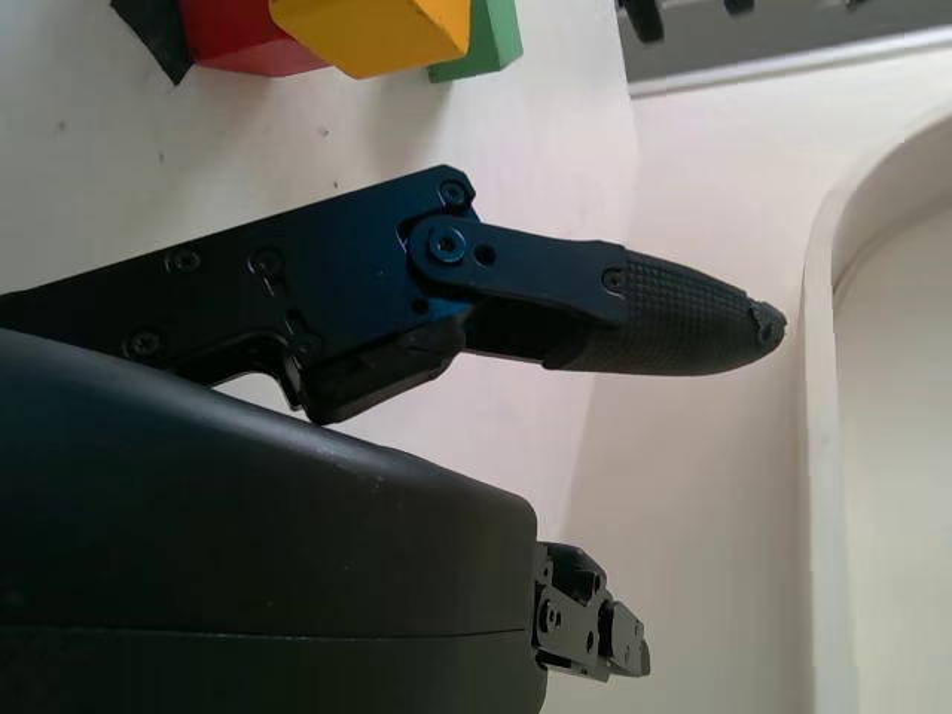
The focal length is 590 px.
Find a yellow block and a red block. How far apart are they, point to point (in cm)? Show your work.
Yellow block: at (372, 37), depth ≈ 18.9 cm
Red block: at (232, 36), depth ≈ 19.7 cm
Difference in the image plane ≈ 5.0 cm
Depth difference = 19.7 − 18.9 = 0.8 cm
Distance = √(difference in the image plane² + depth difference²) = √(5.0² + 0.8²) = 5.1 cm
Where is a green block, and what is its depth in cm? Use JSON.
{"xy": [494, 36], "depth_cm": 32.2}
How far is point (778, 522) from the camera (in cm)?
69.7
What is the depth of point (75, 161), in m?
0.176
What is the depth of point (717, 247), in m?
0.921
